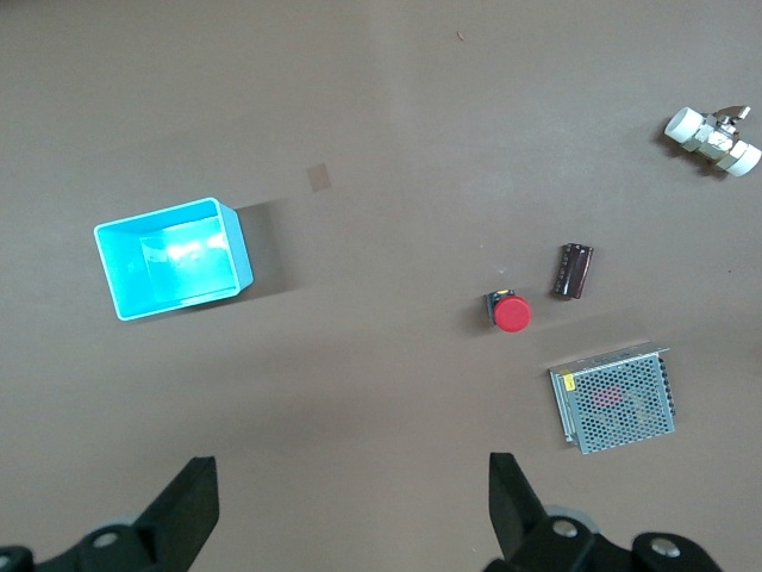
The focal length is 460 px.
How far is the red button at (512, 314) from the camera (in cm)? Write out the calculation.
Actual size ≈ 4.0 cm
Endpoints: (493, 314), (531, 314)
Size in the image = 531 - 493 = 38 px
Depth = focal length * actual size / size in the image = 460 * 4.0 / 38 = 48.4 cm
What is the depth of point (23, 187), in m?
0.571
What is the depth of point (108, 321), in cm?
58.3
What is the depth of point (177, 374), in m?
0.586
